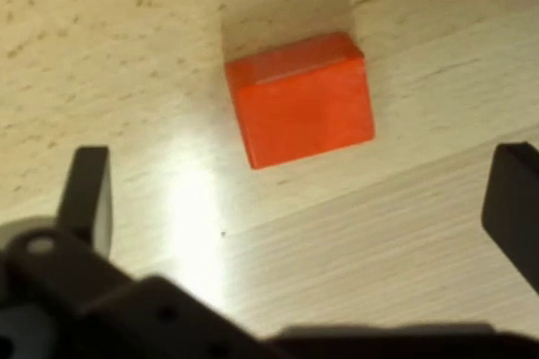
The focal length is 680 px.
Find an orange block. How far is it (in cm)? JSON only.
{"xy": [299, 85], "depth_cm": 18.6}
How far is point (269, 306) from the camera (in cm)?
25.2
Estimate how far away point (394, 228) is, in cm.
23.9
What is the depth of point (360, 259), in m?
0.245
